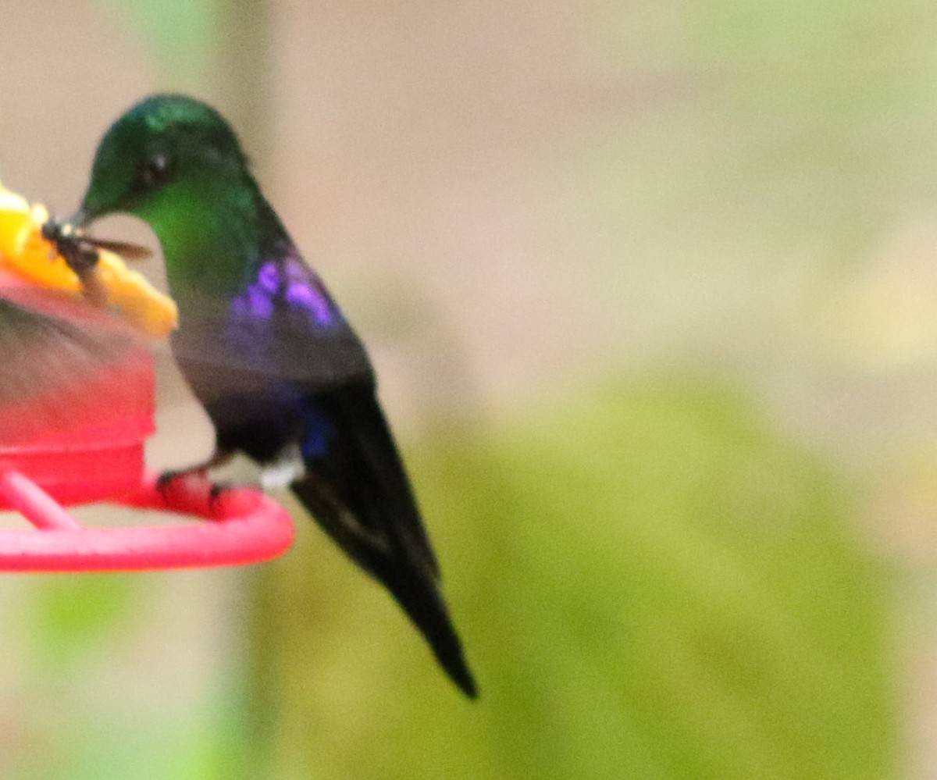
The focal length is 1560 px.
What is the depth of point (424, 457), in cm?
31.1
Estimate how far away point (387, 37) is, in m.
0.305
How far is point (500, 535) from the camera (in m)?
0.313
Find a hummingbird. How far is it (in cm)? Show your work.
Location: (272, 348)
Opposite edges: (132, 108), (474, 695)
Size in pixels = sqrt((474 - 132)^2 + (695 - 108)^2) = 679 px
Physical size: about 9.8 cm
Distance = focal length * physical size / size in pixels = 1560 * 9.8 / 679 = 22.5 cm
